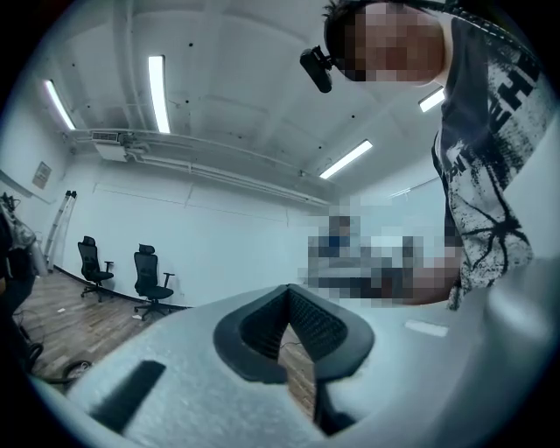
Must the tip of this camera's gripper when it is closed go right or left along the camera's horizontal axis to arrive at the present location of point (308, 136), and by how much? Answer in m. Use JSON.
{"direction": "right", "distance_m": 0.581}

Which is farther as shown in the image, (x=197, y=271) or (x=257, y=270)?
(x=257, y=270)

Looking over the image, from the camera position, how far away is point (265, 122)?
248.2cm

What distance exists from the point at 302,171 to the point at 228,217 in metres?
1.967

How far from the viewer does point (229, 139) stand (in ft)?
9.450

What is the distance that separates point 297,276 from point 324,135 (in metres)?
3.616

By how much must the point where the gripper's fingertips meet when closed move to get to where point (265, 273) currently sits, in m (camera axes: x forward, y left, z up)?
(2.886, 0.445, -1.146)

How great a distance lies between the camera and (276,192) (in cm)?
321.6

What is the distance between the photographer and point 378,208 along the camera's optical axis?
284.1cm

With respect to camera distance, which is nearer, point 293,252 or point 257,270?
point 257,270

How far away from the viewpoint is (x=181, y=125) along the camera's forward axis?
2139 millimetres

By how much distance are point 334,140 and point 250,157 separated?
6.923 feet

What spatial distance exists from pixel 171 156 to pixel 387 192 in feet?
17.185

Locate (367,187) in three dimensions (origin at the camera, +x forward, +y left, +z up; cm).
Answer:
(320.1, -229.7, 96.9)

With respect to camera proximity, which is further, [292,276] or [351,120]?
[292,276]

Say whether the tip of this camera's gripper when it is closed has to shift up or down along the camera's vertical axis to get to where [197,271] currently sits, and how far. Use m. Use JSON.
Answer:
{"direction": "down", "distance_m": 0.953}

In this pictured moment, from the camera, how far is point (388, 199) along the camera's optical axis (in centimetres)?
266.5

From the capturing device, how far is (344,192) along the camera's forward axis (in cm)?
383.6

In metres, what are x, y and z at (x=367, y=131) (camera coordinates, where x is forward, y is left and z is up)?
(2.389, -1.941, 2.120)

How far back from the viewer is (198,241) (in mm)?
2501

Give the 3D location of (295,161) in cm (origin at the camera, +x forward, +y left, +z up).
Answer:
(369.4, -33.4, 182.9)

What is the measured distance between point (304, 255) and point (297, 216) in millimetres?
1132

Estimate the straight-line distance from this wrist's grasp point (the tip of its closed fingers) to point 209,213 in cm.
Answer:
317.0

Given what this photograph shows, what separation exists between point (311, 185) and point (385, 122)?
2670 millimetres

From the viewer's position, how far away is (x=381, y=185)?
2.869 m
